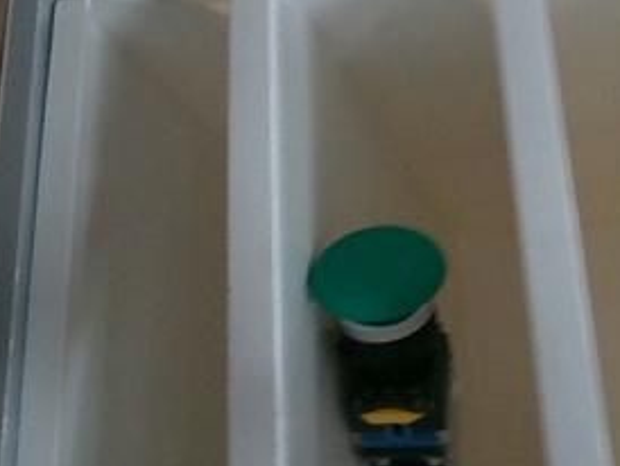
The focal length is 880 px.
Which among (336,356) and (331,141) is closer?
(336,356)

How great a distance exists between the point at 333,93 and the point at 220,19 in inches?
1.72

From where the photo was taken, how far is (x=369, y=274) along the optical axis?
0.234 metres

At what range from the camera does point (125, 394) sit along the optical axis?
249 millimetres

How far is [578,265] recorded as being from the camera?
19.5 cm

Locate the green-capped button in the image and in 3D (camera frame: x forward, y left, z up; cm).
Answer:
[381, 340], at (23.6, -1.9, -2.8)

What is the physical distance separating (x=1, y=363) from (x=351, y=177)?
11.7 centimetres

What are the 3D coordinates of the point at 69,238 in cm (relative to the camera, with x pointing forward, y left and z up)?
(24.1, 6.6, -0.1)

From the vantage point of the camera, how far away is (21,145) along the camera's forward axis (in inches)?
9.81

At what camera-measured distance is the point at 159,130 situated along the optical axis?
0.283 m

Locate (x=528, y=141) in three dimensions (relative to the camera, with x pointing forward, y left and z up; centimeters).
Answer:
(20.6, -5.2, 2.2)

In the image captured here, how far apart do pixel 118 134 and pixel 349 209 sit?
7.4cm

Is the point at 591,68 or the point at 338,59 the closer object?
the point at 338,59

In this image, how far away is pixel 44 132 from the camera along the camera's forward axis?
0.252 metres

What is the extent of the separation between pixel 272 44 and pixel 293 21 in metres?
0.020

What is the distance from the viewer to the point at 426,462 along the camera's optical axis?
0.819 ft

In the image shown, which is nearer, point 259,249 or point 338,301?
point 259,249

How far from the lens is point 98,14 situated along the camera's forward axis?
0.261m
